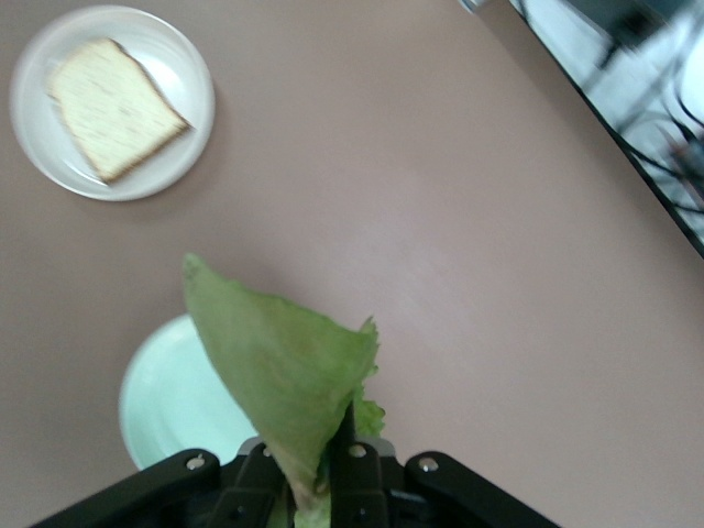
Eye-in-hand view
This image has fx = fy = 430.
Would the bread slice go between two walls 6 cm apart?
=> no
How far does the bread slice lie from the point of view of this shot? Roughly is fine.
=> ~44 cm
